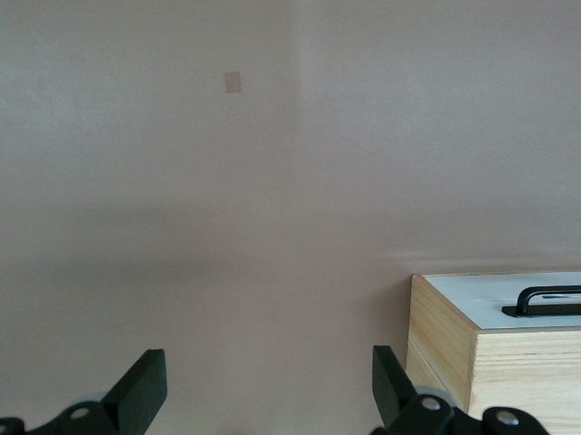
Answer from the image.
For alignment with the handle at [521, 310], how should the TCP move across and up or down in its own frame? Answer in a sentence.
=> You'd move 31.0 centimeters to the right and 8.0 centimeters down.
